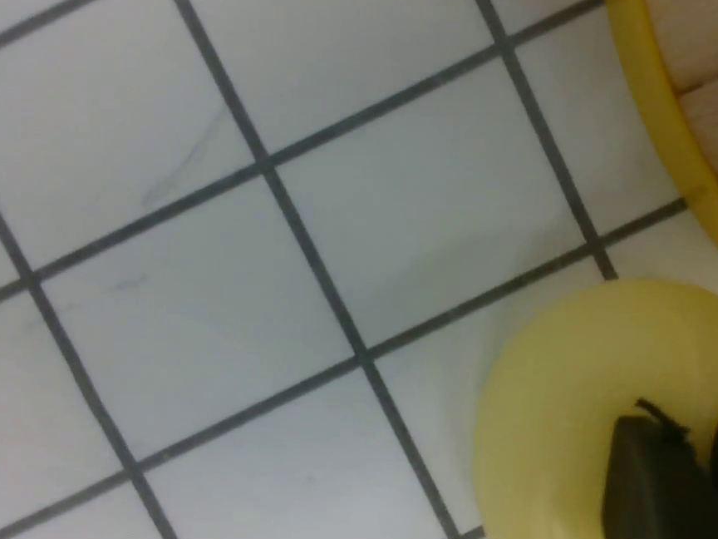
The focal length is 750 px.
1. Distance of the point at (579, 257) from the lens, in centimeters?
The depth is 14.0 centimeters.
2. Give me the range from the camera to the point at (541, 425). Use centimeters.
The point at (541, 425) sits about 12.2 centimeters away.
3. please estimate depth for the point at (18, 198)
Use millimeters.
Close to 141 millimeters.
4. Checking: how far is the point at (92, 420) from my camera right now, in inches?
The camera is 5.6 inches from the point at (92, 420).
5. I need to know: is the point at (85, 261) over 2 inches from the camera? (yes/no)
yes
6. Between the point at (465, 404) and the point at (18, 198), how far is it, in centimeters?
approx 9.1 centimeters
